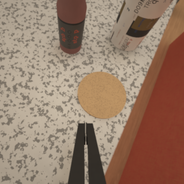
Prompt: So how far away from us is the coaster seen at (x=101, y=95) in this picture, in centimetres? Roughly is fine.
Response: 22

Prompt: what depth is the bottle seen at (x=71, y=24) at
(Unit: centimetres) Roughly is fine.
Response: 18

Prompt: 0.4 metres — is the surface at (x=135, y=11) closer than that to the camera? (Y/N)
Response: Y.

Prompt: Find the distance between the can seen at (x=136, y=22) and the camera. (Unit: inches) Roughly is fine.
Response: 8

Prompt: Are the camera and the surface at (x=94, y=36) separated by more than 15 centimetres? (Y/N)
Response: Y.

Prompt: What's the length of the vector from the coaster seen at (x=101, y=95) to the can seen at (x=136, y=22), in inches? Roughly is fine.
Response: 5

